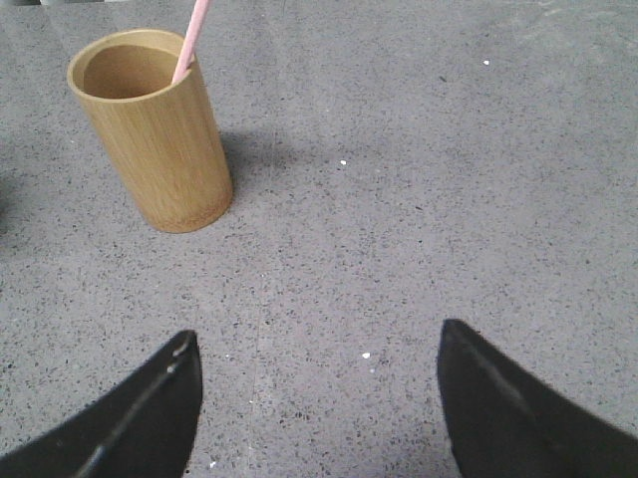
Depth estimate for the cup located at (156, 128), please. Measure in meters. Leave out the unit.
0.303
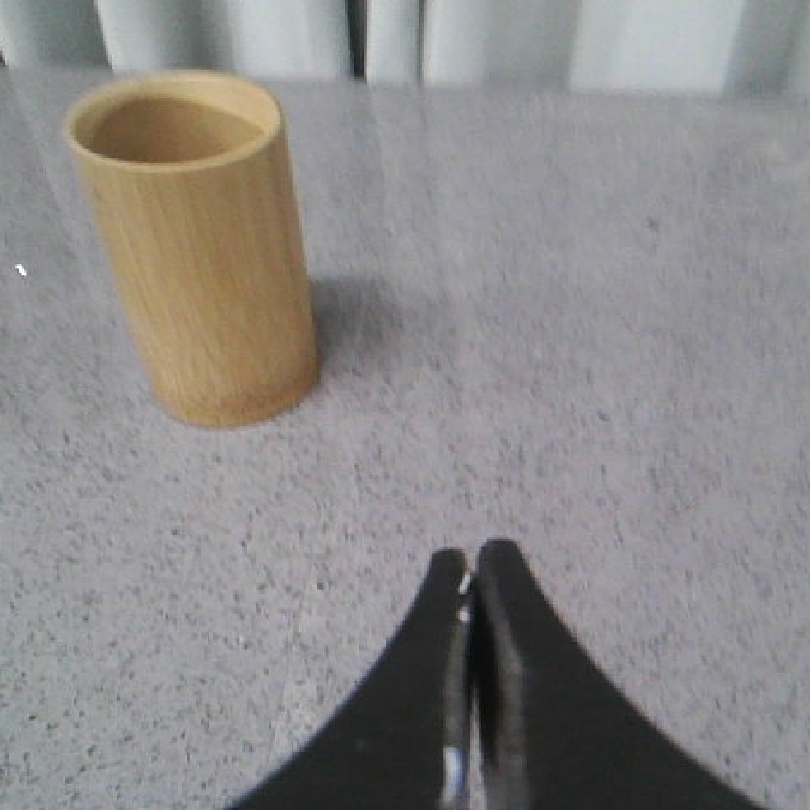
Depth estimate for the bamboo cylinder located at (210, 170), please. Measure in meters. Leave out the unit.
0.305
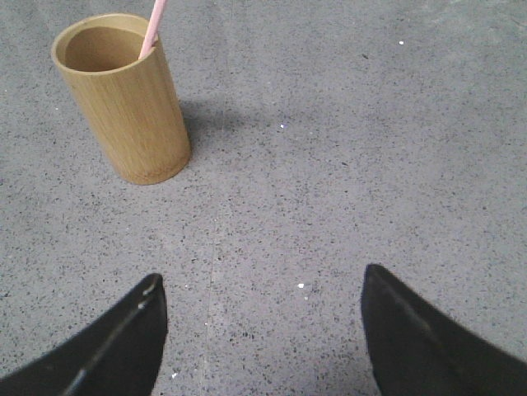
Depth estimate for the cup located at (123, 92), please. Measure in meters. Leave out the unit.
0.297
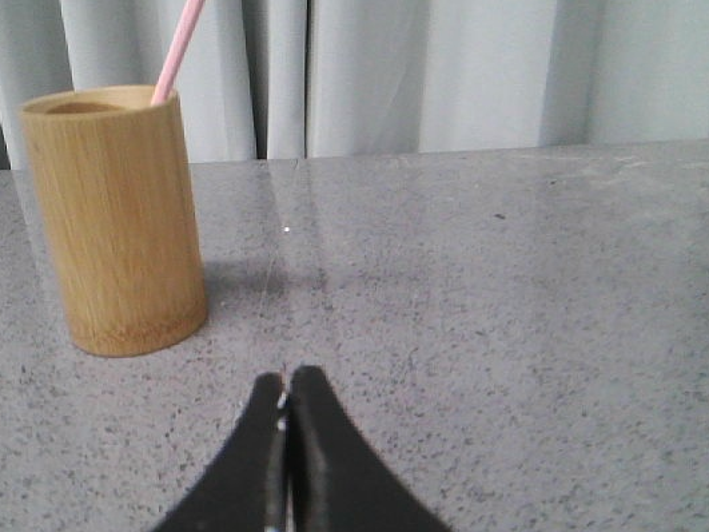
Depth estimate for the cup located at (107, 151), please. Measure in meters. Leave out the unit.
0.305
